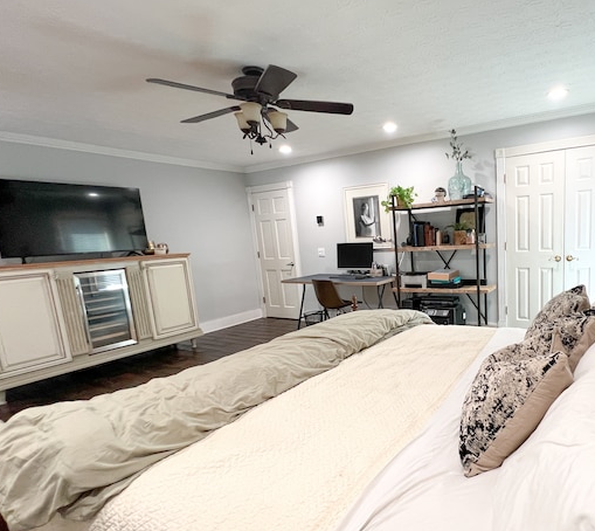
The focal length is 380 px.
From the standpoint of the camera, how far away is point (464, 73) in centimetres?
273

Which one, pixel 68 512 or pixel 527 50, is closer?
pixel 68 512

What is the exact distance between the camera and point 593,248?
11.9ft

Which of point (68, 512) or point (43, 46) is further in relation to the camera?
point (43, 46)

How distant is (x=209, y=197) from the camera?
17.9ft

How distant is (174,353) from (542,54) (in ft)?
14.4

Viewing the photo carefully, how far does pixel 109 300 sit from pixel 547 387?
13.2 ft

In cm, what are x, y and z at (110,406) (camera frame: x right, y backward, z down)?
(-69, -145, 52)

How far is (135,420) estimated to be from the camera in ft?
4.34

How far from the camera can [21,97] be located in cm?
288

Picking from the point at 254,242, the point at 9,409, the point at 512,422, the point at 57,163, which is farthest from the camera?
the point at 254,242

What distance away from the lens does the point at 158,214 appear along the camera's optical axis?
4.86 meters

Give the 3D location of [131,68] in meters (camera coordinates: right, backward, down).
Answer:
(-1.02, -2.48, -1.22)

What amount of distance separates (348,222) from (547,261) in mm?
2365

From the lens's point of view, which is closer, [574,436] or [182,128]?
[574,436]

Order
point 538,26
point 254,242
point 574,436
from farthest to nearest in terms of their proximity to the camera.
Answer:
point 254,242 → point 538,26 → point 574,436

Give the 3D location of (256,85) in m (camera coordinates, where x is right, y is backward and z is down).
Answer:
(-0.24, -2.32, -1.06)

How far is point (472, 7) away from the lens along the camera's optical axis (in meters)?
1.96

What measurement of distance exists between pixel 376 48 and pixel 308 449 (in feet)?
7.43

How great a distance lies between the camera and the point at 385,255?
194 inches

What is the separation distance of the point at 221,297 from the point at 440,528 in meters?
4.95

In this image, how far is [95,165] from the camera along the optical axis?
14.2 feet

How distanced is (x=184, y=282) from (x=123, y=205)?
1.07 metres
